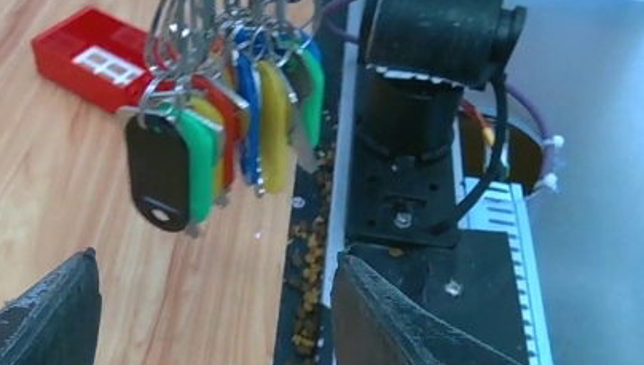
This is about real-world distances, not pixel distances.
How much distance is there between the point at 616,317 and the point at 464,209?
0.348 feet

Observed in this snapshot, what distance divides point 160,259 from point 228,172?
0.705ft

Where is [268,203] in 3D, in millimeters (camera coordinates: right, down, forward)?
(-37, 14, 459)

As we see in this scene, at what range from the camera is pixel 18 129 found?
0.47 m

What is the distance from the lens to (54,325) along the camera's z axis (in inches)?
3.91

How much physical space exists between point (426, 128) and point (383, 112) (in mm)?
30

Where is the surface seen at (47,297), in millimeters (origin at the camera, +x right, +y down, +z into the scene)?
(-46, 19, 109)

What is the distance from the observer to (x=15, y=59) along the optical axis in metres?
0.53

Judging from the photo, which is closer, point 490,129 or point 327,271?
point 327,271

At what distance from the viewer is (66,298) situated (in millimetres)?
108

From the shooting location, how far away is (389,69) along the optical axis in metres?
0.43

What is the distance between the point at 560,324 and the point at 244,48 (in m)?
0.30

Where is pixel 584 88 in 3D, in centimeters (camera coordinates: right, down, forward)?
(20.9, -7.6, 59.2)

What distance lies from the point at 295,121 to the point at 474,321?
0.775 ft

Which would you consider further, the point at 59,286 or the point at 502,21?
the point at 502,21

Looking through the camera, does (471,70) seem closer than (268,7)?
No

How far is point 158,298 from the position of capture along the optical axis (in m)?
0.39

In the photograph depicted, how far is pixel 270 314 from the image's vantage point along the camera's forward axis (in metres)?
0.40

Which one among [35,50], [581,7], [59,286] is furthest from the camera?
[581,7]

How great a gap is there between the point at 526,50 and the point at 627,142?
0.405ft

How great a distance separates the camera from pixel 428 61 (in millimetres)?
407

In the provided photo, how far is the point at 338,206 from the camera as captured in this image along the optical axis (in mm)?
462

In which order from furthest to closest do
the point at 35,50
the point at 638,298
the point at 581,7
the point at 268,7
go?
1. the point at 581,7
2. the point at 35,50
3. the point at 638,298
4. the point at 268,7
